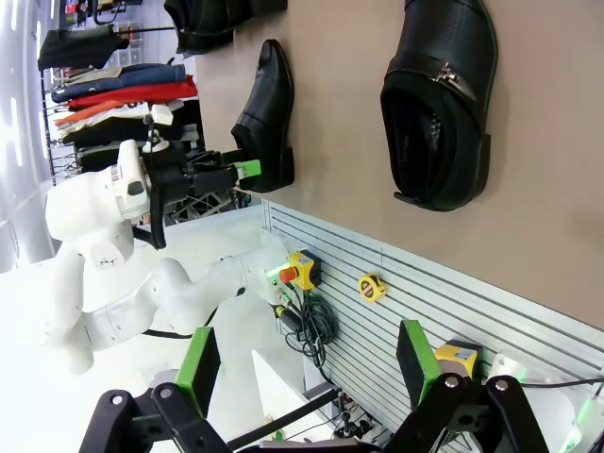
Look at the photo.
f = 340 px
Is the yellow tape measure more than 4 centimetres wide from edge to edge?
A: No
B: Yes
B

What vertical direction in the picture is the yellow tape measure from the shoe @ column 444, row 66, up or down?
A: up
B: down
B

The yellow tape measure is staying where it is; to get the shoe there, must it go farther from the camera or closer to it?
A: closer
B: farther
B

